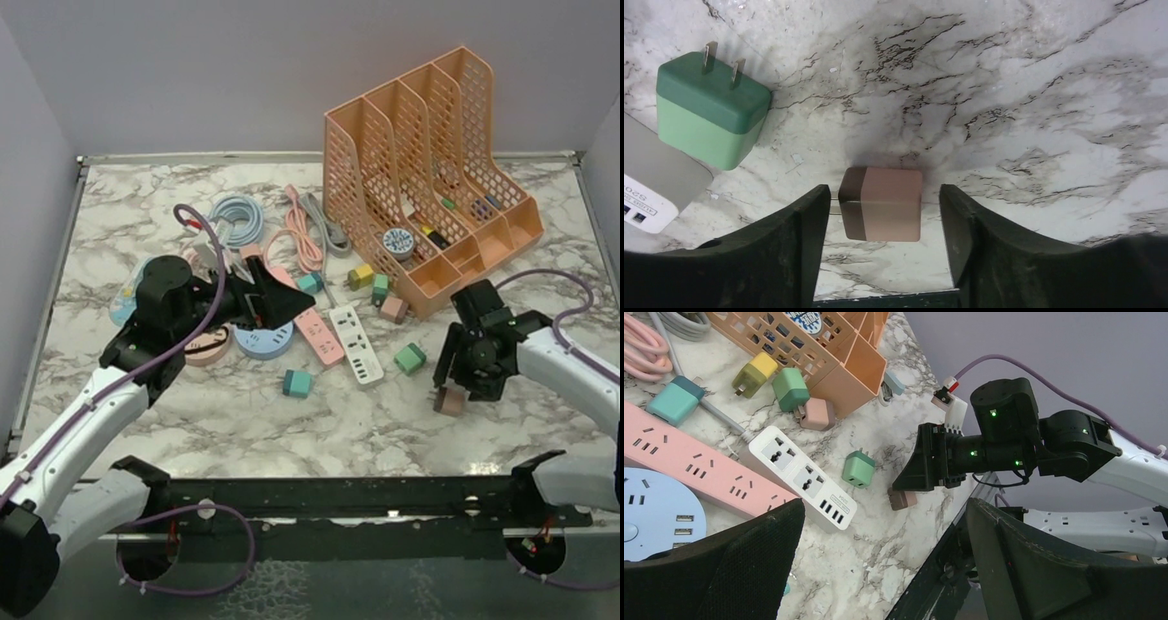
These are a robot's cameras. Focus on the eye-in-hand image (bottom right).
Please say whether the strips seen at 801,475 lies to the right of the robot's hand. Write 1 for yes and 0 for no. 0
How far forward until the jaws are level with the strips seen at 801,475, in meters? 0.133
